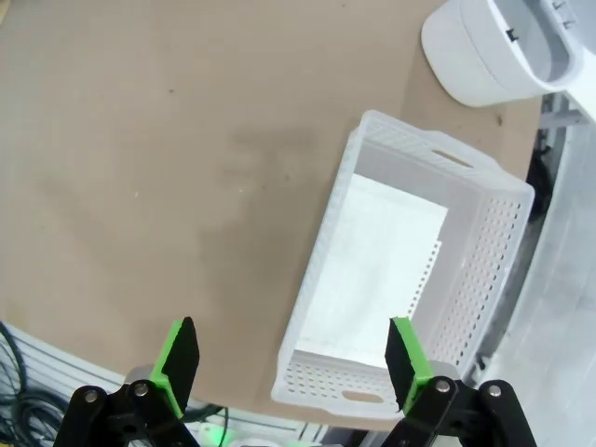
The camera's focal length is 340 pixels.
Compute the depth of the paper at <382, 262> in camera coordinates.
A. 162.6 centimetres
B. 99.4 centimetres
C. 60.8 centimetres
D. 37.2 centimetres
D

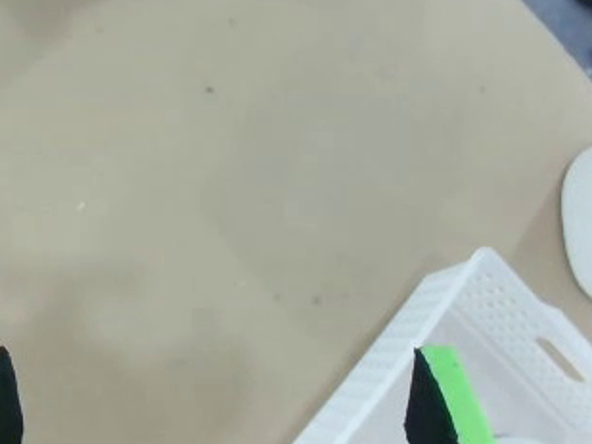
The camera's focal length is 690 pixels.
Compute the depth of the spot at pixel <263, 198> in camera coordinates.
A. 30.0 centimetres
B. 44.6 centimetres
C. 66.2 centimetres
B

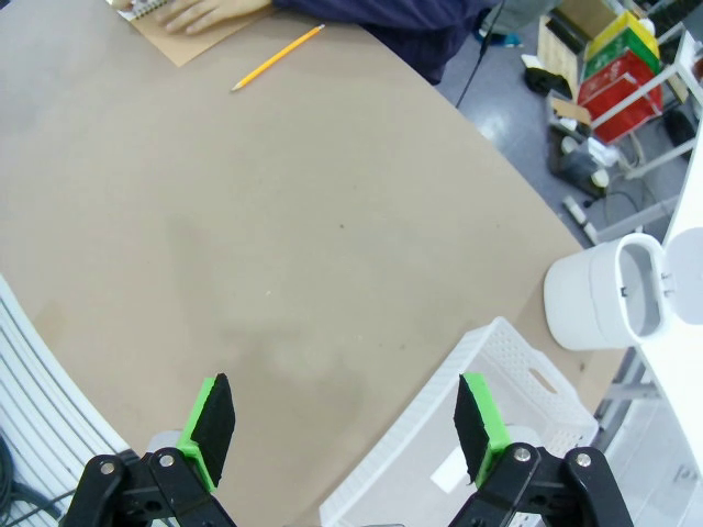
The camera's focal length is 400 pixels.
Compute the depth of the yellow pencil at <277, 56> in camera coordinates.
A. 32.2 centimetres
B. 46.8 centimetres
B

